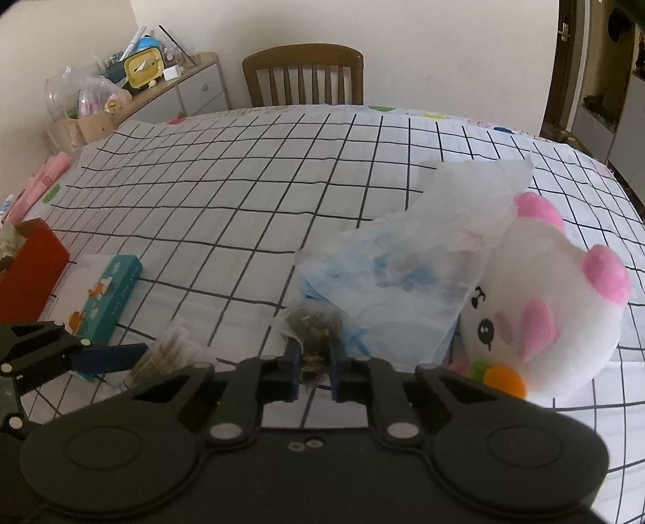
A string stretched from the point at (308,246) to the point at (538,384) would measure 18.6 centimeters.
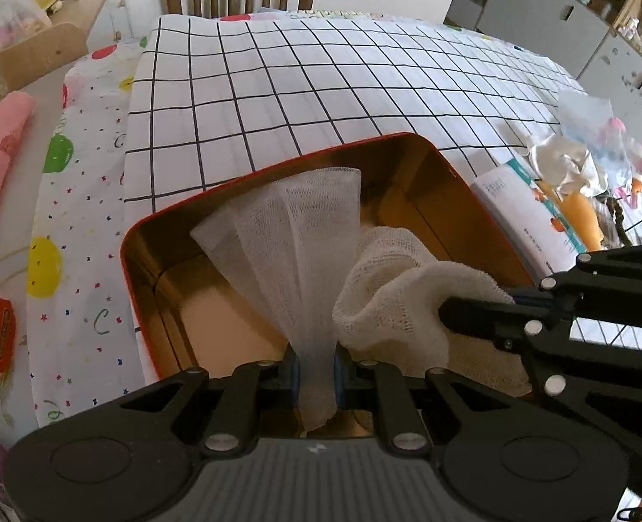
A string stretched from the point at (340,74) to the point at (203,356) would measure 30.0 centimeters.
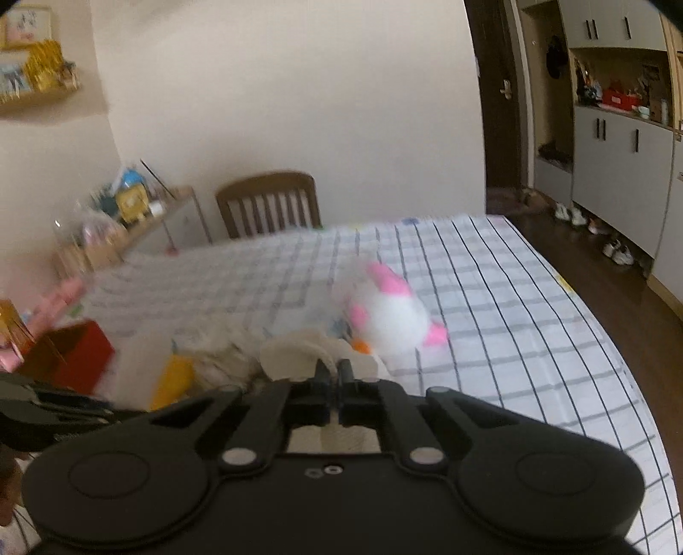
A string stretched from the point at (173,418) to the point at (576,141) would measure 276.8 centimeters.
